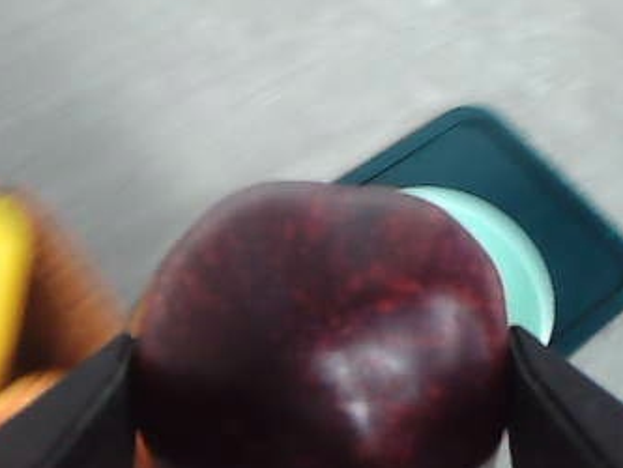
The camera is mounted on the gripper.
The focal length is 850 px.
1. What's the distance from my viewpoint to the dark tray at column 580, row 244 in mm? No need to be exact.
517 millimetres
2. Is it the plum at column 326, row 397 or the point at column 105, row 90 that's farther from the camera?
the point at column 105, row 90
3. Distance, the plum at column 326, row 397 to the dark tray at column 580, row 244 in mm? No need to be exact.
446 millimetres
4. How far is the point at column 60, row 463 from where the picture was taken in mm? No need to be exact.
93 millimetres
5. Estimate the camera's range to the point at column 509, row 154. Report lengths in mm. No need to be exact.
543 millimetres
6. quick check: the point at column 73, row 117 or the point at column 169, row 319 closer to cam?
the point at column 169, row 319
